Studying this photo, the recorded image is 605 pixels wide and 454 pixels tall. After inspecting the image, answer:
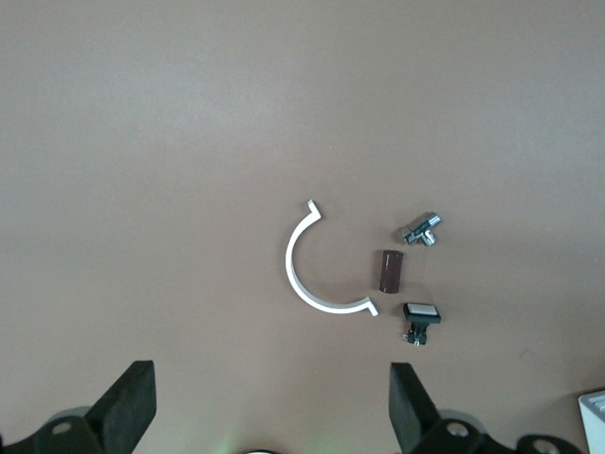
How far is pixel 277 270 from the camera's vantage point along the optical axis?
623 mm

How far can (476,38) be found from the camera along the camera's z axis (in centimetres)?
55.0

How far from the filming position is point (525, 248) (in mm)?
595

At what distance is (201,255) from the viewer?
0.626 metres

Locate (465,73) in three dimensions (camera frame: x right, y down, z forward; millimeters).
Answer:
(228, -214, 559)

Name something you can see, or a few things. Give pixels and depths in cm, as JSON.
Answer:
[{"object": "metal fitting", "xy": [422, 228], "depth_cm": 58.0}, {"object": "black switch", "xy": [420, 317], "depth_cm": 58.9}, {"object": "small brown block", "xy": [389, 269], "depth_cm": 58.8}]

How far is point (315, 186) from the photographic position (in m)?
0.597

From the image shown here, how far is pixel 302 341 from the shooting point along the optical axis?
2.102 ft

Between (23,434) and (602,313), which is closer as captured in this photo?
(602,313)

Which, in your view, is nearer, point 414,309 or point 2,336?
point 414,309

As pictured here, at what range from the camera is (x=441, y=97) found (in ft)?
1.856

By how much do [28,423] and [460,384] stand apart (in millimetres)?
759

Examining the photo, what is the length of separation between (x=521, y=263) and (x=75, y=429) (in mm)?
631

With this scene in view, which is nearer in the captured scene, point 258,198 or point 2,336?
point 258,198

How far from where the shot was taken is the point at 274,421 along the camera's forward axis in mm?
669

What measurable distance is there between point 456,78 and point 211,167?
1.231 feet

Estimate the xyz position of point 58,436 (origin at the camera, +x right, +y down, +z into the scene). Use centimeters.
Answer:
(-6.3, 5.4, 10.0)

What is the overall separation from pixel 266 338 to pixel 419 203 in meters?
0.321
